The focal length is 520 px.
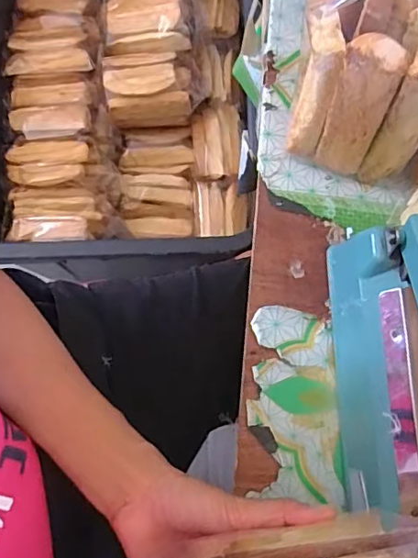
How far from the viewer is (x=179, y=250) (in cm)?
71.0

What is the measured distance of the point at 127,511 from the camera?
0.330 metres

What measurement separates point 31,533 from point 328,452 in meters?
0.222

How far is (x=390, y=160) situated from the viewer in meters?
0.419

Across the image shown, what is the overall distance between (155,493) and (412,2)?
0.364 meters

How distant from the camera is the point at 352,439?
396mm

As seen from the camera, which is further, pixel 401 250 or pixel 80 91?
pixel 80 91

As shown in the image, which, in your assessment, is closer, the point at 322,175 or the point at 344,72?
the point at 344,72

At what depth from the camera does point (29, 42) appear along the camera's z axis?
0.956 m

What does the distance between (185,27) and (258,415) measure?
2.690 ft

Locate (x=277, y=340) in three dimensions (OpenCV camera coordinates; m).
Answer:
(0.058, 0.052, 0.427)

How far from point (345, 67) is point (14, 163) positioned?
705 mm

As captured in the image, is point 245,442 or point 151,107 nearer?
point 245,442

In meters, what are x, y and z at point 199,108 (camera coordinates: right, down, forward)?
(-0.015, -0.331, 1.025)

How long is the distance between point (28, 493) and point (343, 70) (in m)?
0.344

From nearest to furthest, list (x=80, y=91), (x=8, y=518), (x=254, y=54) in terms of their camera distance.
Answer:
(x=8, y=518) < (x=254, y=54) < (x=80, y=91)

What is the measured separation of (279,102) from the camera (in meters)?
0.481

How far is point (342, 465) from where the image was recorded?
1.317 feet

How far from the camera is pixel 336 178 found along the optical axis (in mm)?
459

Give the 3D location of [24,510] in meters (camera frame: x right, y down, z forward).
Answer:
(-0.114, 0.145, 0.329)

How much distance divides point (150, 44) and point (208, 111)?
0.504ft

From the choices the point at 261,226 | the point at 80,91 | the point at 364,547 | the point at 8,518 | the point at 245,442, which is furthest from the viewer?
the point at 80,91

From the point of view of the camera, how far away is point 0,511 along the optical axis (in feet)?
1.046
